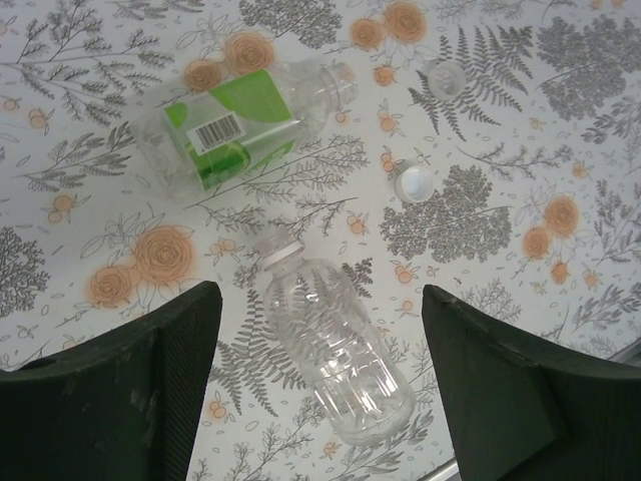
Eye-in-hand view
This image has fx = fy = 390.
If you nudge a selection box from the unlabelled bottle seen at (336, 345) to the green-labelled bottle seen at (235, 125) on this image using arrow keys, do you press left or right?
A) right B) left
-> B
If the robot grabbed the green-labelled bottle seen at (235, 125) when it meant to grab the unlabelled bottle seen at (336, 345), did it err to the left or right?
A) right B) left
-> B
